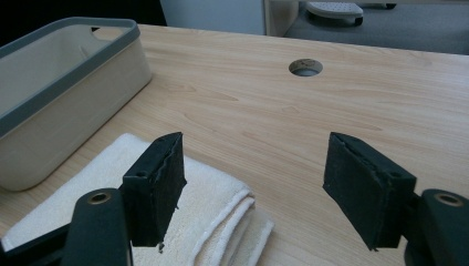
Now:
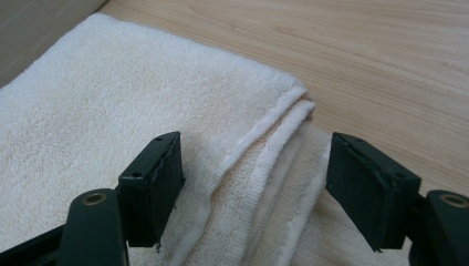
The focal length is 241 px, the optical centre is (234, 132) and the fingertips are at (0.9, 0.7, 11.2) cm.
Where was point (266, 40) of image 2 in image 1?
[237, 141]
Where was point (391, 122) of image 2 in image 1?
[313, 203]
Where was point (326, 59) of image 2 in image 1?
[275, 157]
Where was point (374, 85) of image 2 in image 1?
[304, 177]
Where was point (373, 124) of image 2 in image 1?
[302, 205]
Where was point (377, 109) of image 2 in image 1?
[305, 194]
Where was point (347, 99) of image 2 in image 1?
[287, 187]
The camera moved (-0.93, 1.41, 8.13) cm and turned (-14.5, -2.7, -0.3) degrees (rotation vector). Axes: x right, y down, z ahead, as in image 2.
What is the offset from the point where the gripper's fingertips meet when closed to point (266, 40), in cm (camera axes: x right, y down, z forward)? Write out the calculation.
Same point in image 1: (237, 141)
Lens distortion: small
Without the rotation = (237, 141) rotated by (14.5, 2.7, 0.3) degrees = (249, 79)
Shift in y = 79 − 40 = 39 px
Pixels from centre = 79 − 132 = -53 px
Depth = (focal length × move down − pixels from centre × move ahead) / shift = (241 × 1.41 − (-53) × 8.13) / 39 = (339.81 − (-430.89)) / 39 = 770.7 / 39 = 19.8 cm
Right of the camera = (x − centre x) × depth / focal length = (266 − 234) × 19.8 / 241 = 2.6 cm
Down from the camera = (y − centre y) × depth / focal length = (40 − 132) × 19.8 / 241 = -7.6 cm
From the fingertips = (right, down, depth) − fingertips = (2.6, -7.6, 19.8) − (0.9, 0.7, 11.2) = (1.7, -8.3, 8.6) cm
Is that point where the fingertips would close? no
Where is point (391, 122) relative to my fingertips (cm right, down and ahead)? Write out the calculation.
Same point in image 1: (313, 203)
Lens distortion: small
Without the rotation = (313, 203) rotated by (14.5, 2.7, 0.3) degrees = (322, 141)
Shift in x = 322 − 391 = -69 px
Pixels from centre = 322 − 234 = 88 px
Depth = (focal length × move right − pixels from centre × move ahead) / shift = (241 × (-0.93) − 88 × 8.13) / (-69) = (-224.13 − 715.44) / (-69) = -939.57 / (-69) = 13.6 cm
Right of the camera = (x − centre x) × depth / focal length = (391 − 234) × 13.6 / 241 = 8.9 cm
Down from the camera = (y − centre y) × depth / focal length = (122 − 132) × 13.6 / 241 = -0.6 cm
From the fingertips = (right, down, depth) − fingertips = (8.9, -0.6, 13.6) − (0.9, 0.7, 11.2) = (8.0, -1.3, 2.4) cm
Is that point where the fingertips would close? no
